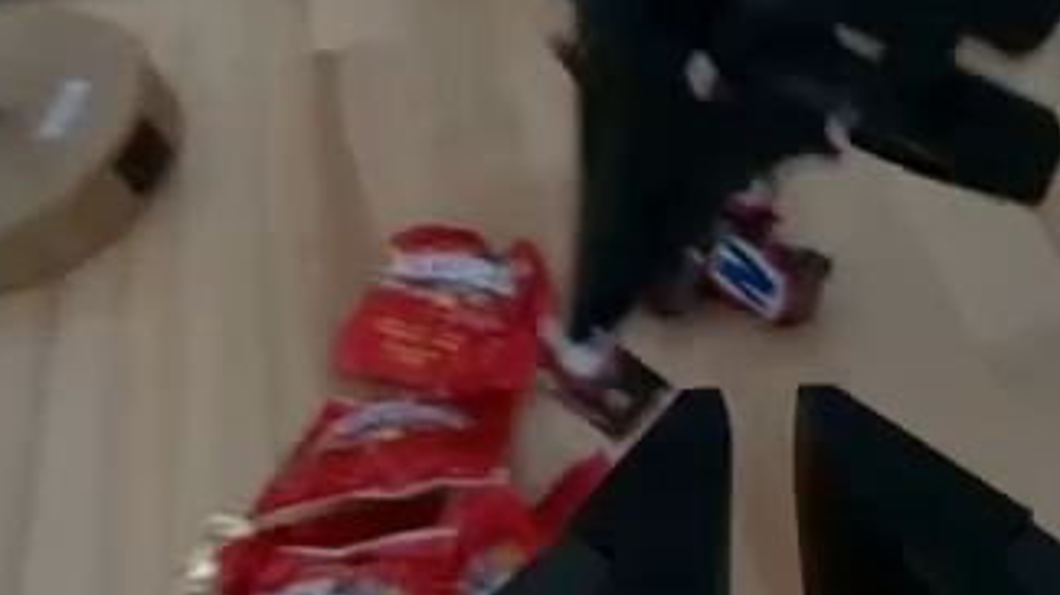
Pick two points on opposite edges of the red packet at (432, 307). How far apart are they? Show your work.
True size ≈ 6.7 cm
Endpoints: (365, 294), (535, 328)
Size in the image = √((535 - 365)² + (328 - 294)²) = 173 px
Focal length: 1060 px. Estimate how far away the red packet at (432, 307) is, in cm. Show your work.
Distance = focal length × true size / size in the image = 1060 × 6.7 / 173 = 41.1 cm
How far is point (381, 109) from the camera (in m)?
0.482
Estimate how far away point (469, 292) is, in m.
0.398
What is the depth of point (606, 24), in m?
0.245
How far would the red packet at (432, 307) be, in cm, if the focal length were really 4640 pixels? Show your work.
Distance = focal length × true size / size in the image = 4640 × 6.7 / 173 = 179.7 cm
